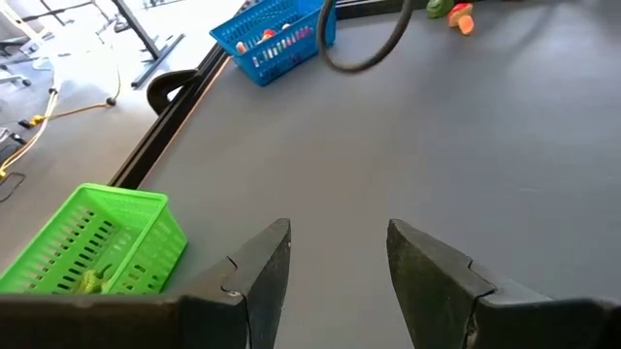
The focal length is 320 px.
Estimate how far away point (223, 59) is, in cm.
49.3
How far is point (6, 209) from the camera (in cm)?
203.6
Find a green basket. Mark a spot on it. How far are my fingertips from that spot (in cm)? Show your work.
Where the fingertips would meet: at (342, 232), depth ≈ 11.0 cm
Green basket: at (97, 240), depth ≈ 30.0 cm
Ahead = object depth − fingertip depth = 30.0 − 11.0 = 19.0 cm
Right of the fingertips ≈ -21.8 cm
Down from the fingertips ≈ 4.2 cm
Distance = √(ahead² + right² + down²) = √(19.0² + (-21.8)² + 4.2²) = 29.2 cm
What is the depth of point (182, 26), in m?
3.112
